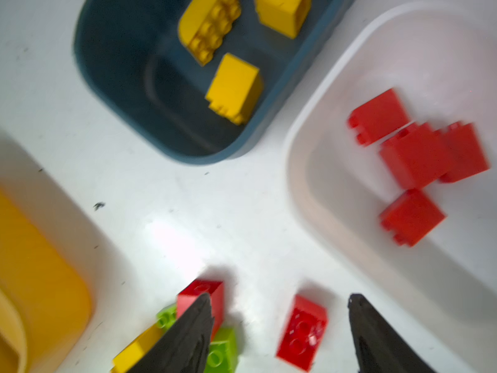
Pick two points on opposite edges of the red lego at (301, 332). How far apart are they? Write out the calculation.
True span ≈ 3.2 cm
Edge pixels: (286, 326), (321, 340)
Span in pixels = √((321 - 286)² + (340 - 326)²) = 38 px
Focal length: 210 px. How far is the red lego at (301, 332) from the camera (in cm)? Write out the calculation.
Depth = focal length · true span / span in pixels = 210 · 3.2 / 38 = 17.7 cm
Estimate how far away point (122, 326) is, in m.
0.229
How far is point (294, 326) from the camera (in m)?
0.189
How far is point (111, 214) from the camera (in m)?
0.230
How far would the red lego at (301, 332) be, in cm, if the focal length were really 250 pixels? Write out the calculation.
Depth = focal length · true span / span in pixels = 250 · 3.2 / 38 = 21.1 cm
